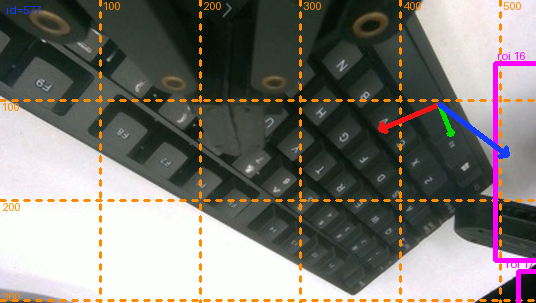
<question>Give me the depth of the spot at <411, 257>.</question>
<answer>24.3 centimeters, roughly.</answer>
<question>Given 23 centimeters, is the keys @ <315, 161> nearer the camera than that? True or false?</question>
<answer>True</answer>
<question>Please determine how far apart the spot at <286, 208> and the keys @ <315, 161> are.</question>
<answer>My estimate is 3.1 centimeters.</answer>
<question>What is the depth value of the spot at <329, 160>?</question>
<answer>It's about 14.1 centimeters away.</answer>
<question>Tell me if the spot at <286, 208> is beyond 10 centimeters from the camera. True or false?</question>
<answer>True</answer>
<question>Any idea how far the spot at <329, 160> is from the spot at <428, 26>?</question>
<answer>Estimated: 8.1 centimeters.</answer>
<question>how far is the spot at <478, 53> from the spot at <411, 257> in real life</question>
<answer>It's about 16.5 centimeters.</answer>
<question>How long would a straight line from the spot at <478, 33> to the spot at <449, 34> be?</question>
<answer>Approximately 1.8 centimeters.</answer>
